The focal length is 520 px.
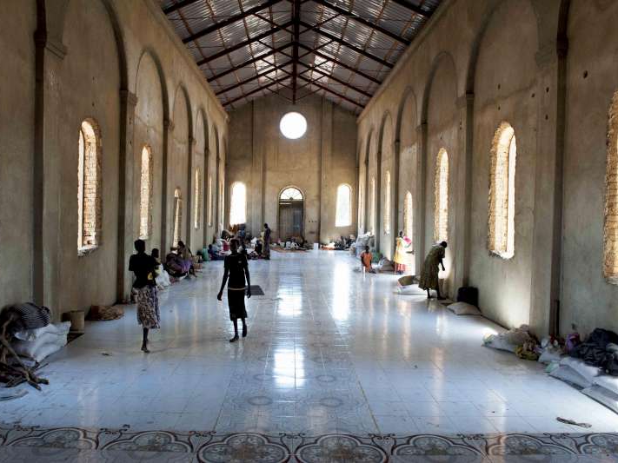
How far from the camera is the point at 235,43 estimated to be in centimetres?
2009

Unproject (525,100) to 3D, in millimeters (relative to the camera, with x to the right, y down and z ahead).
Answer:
(3956, -2400, 9602)

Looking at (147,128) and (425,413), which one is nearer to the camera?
(425,413)

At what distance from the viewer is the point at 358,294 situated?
1424 cm

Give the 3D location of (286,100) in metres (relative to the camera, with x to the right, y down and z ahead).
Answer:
(-1.38, -7.98, 31.67)

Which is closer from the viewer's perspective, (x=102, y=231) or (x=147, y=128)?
(x=102, y=231)

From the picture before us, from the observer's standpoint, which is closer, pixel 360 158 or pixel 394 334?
pixel 394 334

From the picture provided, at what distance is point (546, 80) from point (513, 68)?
177 centimetres

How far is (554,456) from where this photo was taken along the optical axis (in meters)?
4.74

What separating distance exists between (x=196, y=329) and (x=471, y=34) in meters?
8.88

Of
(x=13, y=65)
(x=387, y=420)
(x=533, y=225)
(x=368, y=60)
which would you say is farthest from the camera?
(x=368, y=60)

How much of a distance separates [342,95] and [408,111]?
10248 millimetres

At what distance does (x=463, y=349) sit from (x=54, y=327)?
6.43 meters

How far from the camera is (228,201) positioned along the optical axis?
31.7 m

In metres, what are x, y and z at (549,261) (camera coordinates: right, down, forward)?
(3.80, 0.47, 8.30)

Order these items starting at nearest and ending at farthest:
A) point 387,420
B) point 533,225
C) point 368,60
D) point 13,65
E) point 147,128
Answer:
1. point 387,420
2. point 13,65
3. point 533,225
4. point 147,128
5. point 368,60

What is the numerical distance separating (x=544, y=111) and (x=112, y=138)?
865cm

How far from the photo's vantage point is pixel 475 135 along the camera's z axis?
1213 cm

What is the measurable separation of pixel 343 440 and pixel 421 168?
12.5 meters

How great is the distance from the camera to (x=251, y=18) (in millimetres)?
18498

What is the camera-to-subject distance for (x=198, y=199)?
2240 cm

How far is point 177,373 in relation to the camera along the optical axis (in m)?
6.97

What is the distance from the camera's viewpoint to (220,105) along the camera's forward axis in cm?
2709
